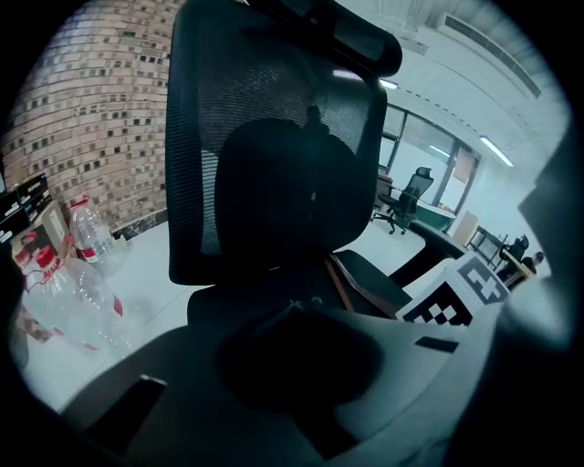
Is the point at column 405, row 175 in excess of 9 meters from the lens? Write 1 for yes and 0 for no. 0
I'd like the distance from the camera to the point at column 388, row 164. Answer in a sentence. The z-distance from the camera to the point at column 388, row 164 is 3.97 meters.
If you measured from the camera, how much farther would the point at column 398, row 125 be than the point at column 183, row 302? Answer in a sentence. Relative to the camera, the point at column 398, row 125 is deeper than the point at column 183, row 302 by 2.60 meters.
